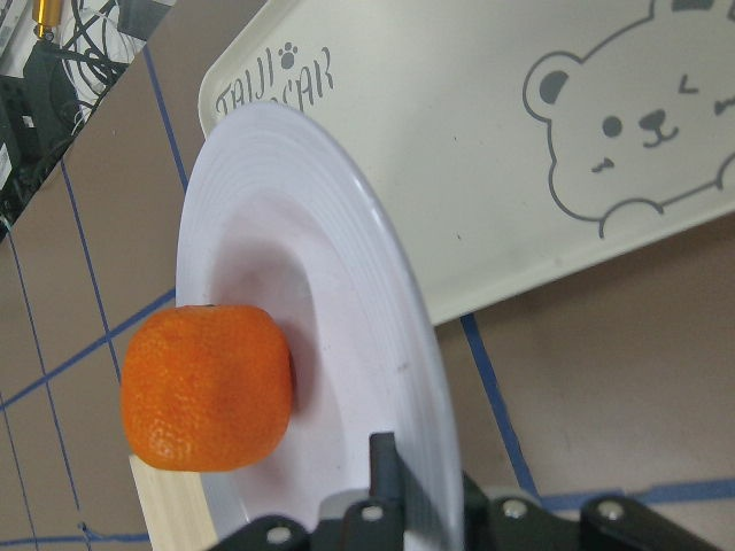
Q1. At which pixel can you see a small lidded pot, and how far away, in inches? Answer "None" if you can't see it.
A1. None

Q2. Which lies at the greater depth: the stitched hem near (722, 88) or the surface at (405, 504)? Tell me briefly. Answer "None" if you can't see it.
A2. None

